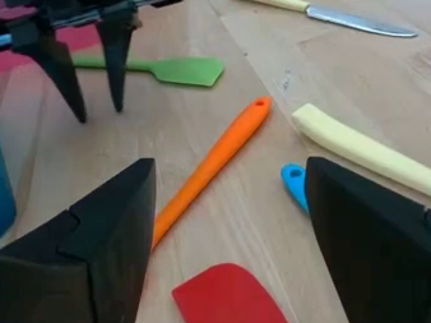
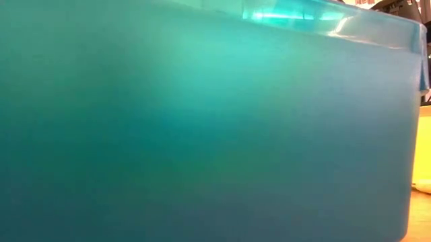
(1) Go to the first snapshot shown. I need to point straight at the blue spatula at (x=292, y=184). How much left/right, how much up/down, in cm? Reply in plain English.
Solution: The offset is 4.7 cm to the right and 6.9 cm down.
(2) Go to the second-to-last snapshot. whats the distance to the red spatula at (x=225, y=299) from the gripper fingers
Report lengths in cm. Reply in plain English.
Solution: My estimate: 11.0 cm.
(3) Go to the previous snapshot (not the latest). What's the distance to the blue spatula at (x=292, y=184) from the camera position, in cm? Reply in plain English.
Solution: About 23.3 cm from the camera.
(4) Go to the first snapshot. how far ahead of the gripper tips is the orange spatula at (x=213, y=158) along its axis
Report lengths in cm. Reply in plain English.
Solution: Estimated 13.8 cm.
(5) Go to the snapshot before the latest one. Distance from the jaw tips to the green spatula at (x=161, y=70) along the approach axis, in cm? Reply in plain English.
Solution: Roughly 26.7 cm.
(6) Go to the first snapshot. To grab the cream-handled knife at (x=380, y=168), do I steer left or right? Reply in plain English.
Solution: From what I can see, right.
